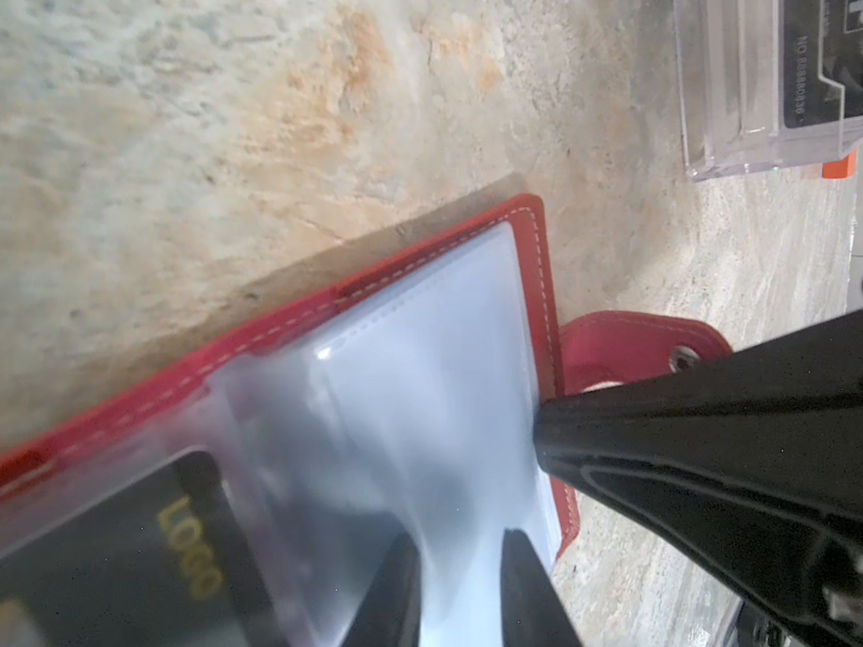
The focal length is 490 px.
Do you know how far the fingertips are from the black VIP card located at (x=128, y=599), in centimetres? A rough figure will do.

5 cm

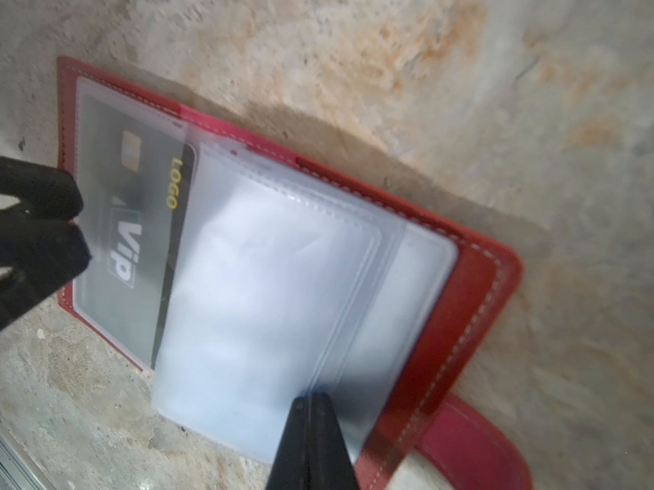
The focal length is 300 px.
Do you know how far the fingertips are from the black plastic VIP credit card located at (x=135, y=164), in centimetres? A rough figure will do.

10 cm

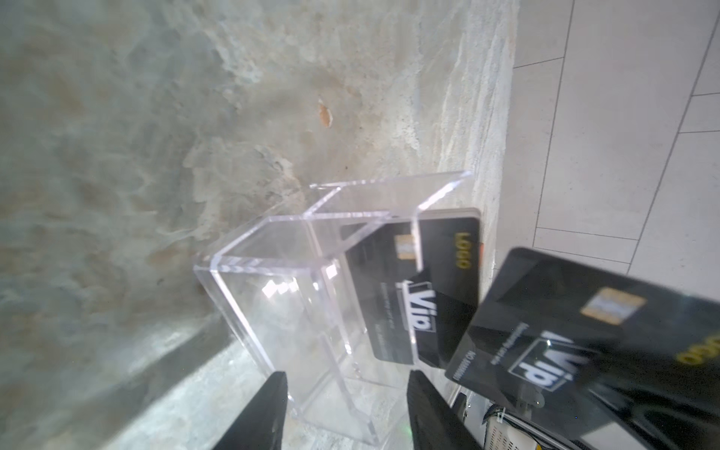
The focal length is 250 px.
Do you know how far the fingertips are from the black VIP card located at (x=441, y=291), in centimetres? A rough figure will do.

5 cm

